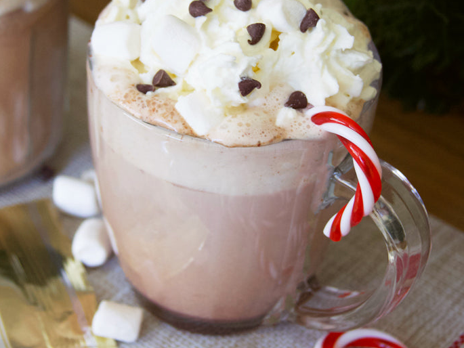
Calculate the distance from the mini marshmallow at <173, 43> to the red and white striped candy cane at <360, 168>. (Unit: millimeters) 64 mm
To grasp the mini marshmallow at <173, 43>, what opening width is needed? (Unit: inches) 0.5 in
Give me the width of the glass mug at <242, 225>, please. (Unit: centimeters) 10.1 cm
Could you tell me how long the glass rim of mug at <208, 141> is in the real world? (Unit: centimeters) 8.0 cm
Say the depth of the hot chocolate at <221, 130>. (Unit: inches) 11.0 in
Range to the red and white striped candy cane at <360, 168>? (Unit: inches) 11.0 in
